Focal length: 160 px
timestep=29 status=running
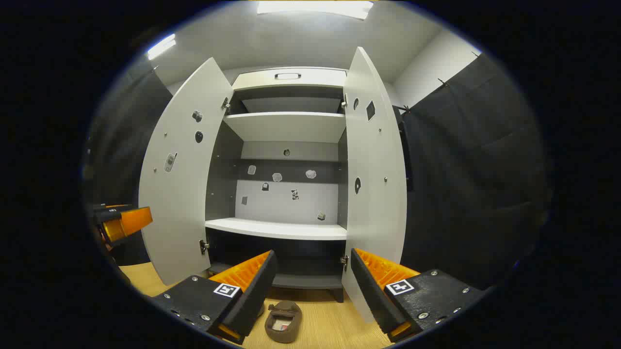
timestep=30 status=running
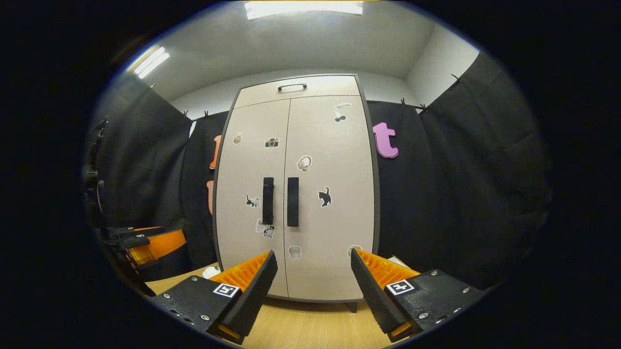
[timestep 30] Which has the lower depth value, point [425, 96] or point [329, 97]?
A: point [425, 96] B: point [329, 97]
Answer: B
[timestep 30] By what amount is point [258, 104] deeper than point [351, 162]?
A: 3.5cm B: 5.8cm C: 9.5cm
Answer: C
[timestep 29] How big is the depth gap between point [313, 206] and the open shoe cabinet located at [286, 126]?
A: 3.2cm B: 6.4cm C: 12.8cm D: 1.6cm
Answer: C
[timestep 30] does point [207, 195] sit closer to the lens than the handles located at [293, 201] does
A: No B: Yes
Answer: A
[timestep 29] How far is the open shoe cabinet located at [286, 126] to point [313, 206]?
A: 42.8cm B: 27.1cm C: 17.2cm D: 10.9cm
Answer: A
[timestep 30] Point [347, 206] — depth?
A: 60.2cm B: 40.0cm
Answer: B
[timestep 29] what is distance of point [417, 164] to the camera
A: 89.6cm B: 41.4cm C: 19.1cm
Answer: A
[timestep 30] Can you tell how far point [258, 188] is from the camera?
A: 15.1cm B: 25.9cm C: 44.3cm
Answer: C
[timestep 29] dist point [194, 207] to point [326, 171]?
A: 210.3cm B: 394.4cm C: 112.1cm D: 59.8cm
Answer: D
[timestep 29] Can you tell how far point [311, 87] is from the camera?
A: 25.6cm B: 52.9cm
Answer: B
